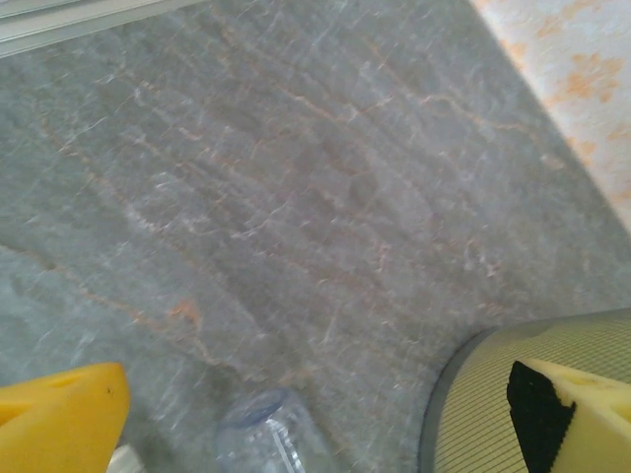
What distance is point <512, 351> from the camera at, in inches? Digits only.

9.8

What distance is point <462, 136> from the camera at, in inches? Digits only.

14.0

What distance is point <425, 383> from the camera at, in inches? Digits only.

10.6

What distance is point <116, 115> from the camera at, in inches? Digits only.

9.0

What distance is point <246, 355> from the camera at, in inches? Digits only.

8.8

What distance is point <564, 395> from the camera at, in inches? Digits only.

2.9

